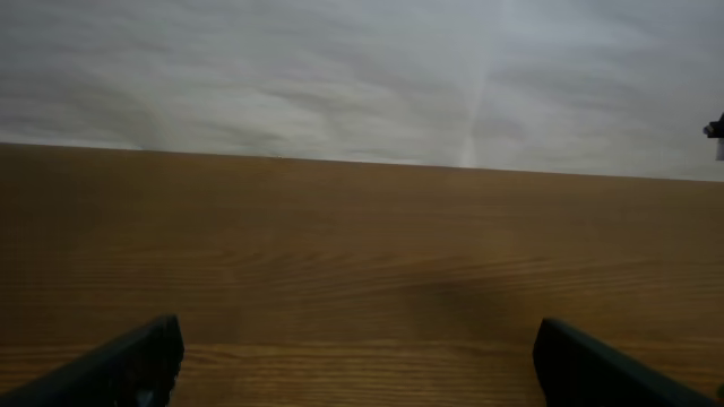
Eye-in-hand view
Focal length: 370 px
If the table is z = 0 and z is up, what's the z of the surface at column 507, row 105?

11.8 centimeters.

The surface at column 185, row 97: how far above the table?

9.4 centimeters.

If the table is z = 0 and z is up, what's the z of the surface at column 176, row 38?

18.0 centimeters.

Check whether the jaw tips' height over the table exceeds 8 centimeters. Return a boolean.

True.

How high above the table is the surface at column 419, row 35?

21.3 centimeters.

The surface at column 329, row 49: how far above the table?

18.2 centimeters.

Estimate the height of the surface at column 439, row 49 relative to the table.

19.6 centimeters.

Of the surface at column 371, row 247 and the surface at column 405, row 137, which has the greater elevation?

The surface at column 405, row 137.

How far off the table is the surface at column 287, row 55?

16.9 centimeters.

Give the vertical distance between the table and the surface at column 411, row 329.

0.0 centimeters.

